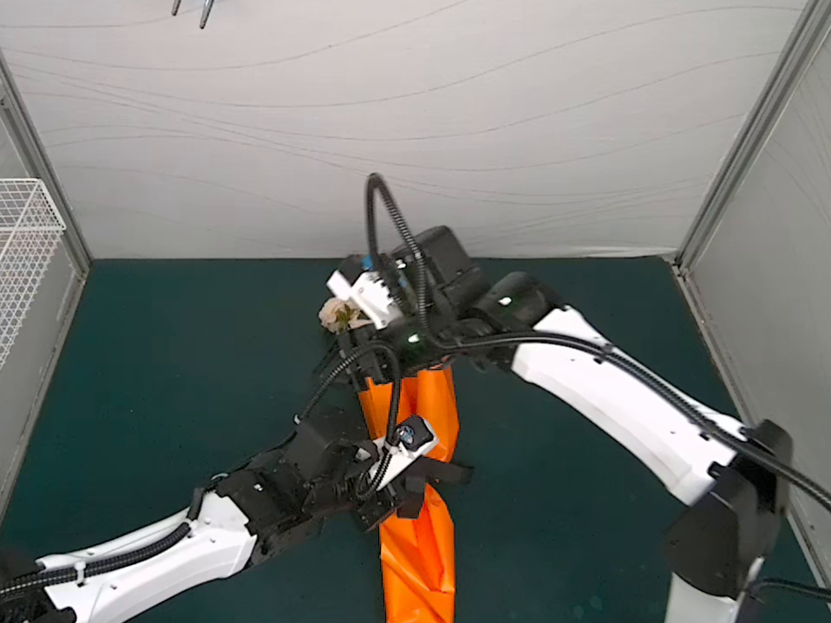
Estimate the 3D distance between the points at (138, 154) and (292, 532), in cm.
74.0
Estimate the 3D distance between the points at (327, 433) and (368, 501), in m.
0.144
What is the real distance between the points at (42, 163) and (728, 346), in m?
1.258
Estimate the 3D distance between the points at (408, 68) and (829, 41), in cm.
60.5
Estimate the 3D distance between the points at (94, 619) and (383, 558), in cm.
41.4
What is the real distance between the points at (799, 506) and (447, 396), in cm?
57.7
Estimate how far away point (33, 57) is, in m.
0.954
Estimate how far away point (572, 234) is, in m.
1.247
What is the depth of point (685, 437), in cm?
48.7
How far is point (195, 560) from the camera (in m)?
0.525
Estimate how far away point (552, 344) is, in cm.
54.0
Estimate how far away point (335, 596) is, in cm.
83.9
